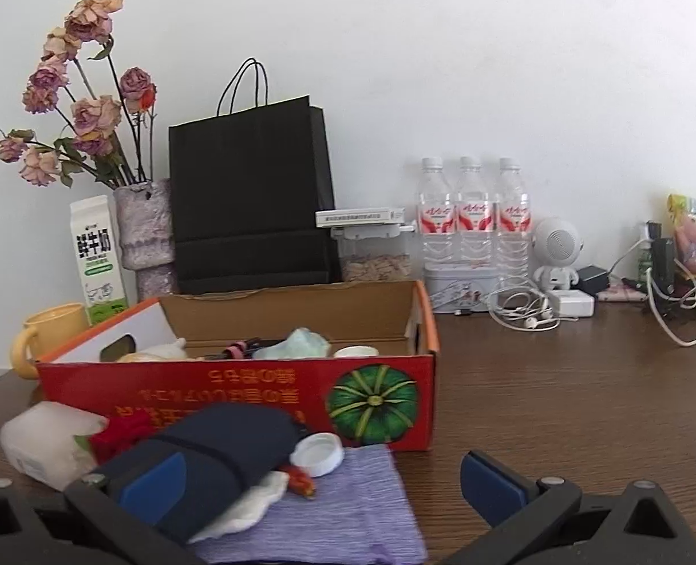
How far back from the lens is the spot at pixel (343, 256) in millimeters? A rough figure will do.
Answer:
619 mm.
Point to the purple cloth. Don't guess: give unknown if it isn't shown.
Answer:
(351, 504)
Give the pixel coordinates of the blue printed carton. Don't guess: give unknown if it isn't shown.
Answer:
unknown
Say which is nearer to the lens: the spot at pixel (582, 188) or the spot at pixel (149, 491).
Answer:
The spot at pixel (149, 491).
